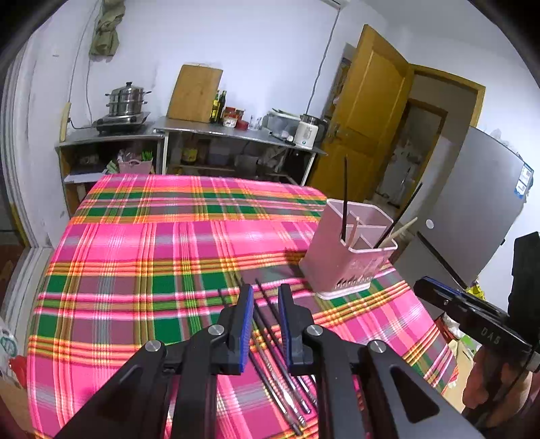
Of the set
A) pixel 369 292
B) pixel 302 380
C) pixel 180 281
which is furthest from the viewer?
pixel 369 292

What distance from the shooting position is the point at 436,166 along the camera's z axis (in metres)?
2.077

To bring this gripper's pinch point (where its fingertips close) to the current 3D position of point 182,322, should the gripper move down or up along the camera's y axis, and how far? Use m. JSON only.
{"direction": "down", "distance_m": 0.078}

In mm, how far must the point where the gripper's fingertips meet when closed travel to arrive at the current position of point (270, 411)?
174

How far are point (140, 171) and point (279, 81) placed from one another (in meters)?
1.267

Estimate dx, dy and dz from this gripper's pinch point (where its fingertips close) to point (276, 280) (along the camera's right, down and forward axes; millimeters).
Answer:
(14, 40, 218)

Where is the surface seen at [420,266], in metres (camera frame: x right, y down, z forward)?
(0.929, 0.186, 1.003)

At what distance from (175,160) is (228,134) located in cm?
51.6

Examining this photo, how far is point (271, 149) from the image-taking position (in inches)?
61.20

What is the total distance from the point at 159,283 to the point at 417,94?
3804mm

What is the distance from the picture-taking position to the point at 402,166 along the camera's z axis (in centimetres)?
321.6

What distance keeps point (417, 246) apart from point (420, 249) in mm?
25

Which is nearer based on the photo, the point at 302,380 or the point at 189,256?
the point at 302,380

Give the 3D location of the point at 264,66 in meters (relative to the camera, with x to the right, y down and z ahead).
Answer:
(-0.027, -1.342, 1.229)

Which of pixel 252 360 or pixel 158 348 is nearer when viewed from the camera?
pixel 158 348

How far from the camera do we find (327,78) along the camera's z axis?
4.664 feet

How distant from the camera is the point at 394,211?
3269 mm

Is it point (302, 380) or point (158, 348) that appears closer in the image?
point (158, 348)

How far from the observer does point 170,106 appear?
1.184 metres

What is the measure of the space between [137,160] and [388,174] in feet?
12.401

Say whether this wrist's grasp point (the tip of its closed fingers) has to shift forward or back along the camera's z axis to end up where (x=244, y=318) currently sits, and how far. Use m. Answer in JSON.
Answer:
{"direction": "back", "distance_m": 0.042}

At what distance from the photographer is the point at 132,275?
266 millimetres

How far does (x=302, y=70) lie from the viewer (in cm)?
132.7

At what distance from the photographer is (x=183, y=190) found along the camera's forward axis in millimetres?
502

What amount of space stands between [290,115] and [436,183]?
7.621ft

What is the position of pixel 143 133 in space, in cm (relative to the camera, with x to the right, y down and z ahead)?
(-69.4, -57.3, 90.0)

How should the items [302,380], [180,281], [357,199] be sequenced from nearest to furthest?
[302,380] → [180,281] → [357,199]
